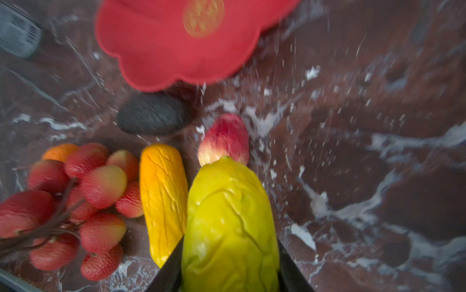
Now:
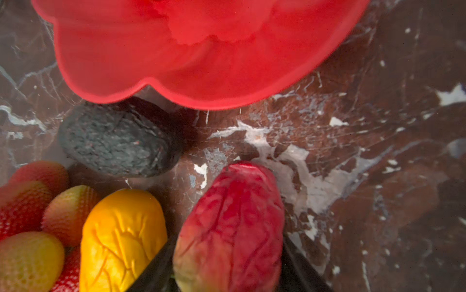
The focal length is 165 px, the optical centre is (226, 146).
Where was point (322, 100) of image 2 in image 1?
[259, 82]
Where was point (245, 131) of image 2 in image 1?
[223, 104]
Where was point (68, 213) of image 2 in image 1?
[121, 162]
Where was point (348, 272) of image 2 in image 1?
[280, 161]
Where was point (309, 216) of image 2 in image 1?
[259, 139]
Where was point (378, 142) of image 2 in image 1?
[285, 98]
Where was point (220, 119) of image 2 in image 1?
[209, 99]
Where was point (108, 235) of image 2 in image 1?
[156, 158]
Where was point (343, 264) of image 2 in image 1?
[277, 158]
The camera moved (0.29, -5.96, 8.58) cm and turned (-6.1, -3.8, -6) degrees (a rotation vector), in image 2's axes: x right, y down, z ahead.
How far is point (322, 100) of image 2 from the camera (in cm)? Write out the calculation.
Match in image 1: (259, 82)
Lens distortion: small
Corrected for the turn = (259, 82) rotated by (6.1, 3.8, 6) degrees = (280, 64)
Shift in x = 280 - 322 = -42 px
Pixels from centre = 280 - 226 = 54 px
Depth = (focal length * move right - pixels from centre * move ahead) / shift = (165 * 0.29 - 54 * 8.58) / (-42) = (47.85 - 463.32) / (-42) = -415.47 / (-42) = 9.9 cm
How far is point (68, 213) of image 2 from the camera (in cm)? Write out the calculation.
Match in image 1: (121, 162)
Lens distortion: small, but non-square pixels can throw off triangulation
Depth by eye ≈ 11.5 cm
